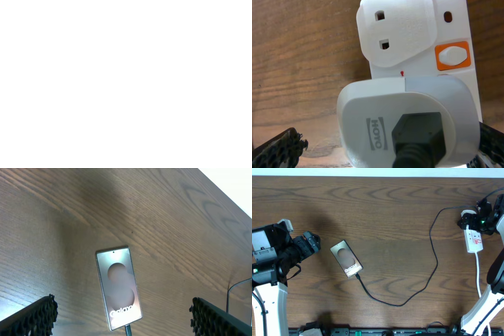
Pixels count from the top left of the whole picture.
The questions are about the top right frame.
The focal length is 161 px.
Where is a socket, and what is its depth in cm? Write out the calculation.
Location: (454, 19)
Edges: (370, 63), (473, 49)
Span in the image = √((473 - 370)² + (63 - 49)²) = 104 px
True span ≈ 6.4 cm
Distance = focal length × true span / span in the image = 161 × 6.4 / 104 = 9.9 cm
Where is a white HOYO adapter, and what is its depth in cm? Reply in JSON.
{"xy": [404, 119], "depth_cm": 6.5}
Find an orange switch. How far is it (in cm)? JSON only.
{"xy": [453, 56], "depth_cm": 9.7}
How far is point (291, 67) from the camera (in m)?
0.158
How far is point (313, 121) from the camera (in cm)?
15.7
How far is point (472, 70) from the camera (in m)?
0.098
